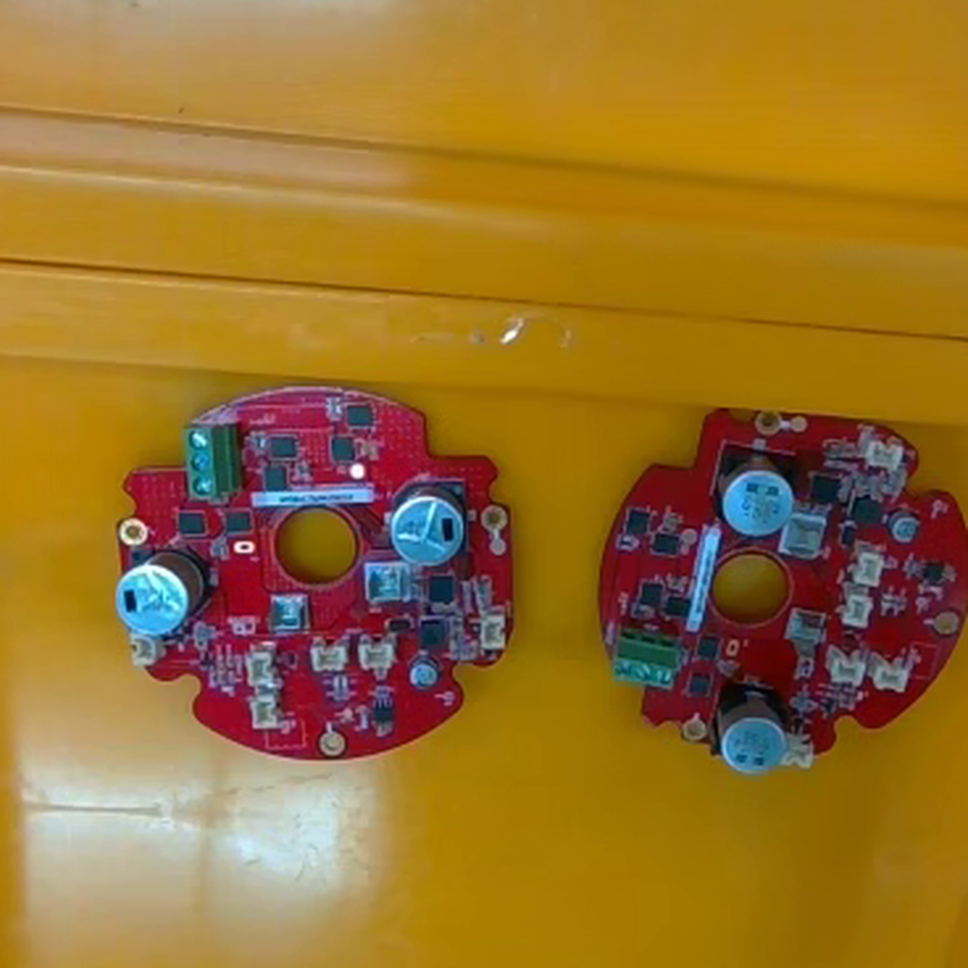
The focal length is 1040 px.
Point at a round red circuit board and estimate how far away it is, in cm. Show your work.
Location: (874, 590)
Opposite edges: (600, 584), (965, 603)
Size in pixels = sqrt((965 - 600)^2 + (603 - 584)^2) = 365 px
Actual size ≈ 9.0 cm
Distance from the camera = focal length * actual size / size in pixels = 1040 * 9.0 / 365 = 25.6 cm
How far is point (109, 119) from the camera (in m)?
0.21
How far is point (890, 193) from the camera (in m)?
0.23
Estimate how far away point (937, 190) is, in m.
0.23
